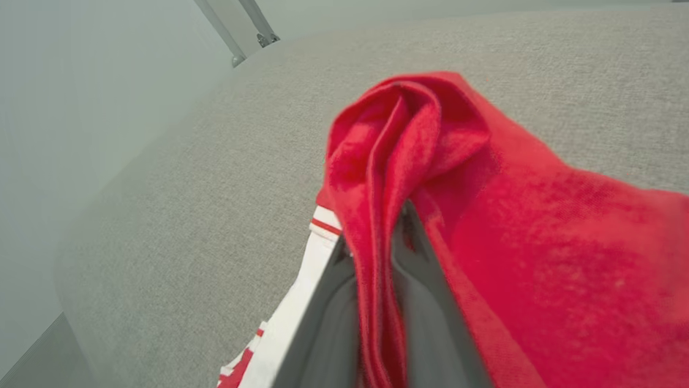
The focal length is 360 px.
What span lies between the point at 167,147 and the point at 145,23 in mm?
445

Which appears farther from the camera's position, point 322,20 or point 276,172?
point 322,20

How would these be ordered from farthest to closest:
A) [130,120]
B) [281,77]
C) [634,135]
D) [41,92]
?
[130,120] > [41,92] > [281,77] > [634,135]

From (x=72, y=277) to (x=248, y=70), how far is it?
0.34 m

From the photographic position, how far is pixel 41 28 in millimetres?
637

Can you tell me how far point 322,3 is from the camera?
2.732 feet

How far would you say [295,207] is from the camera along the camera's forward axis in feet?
0.88

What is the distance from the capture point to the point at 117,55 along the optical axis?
0.73m

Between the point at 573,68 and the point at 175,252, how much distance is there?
33.7 centimetres

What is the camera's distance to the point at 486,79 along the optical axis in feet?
0.86

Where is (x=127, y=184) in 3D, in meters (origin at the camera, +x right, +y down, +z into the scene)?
(-0.269, -0.013, 0.462)

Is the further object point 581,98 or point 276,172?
point 276,172

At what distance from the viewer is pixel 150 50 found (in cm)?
77.3

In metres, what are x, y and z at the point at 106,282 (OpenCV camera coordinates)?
(-0.220, 0.082, 0.347)

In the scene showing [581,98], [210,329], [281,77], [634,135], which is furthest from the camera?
[281,77]

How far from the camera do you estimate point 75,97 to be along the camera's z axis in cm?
70.5

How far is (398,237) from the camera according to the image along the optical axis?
87mm

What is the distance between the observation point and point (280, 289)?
229 millimetres

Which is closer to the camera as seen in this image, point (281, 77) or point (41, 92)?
point (281, 77)

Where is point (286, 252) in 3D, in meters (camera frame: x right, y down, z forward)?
(-0.038, 0.039, 0.245)

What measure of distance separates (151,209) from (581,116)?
388 mm

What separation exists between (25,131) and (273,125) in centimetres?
59.2

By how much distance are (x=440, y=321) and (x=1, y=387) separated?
1.04 m
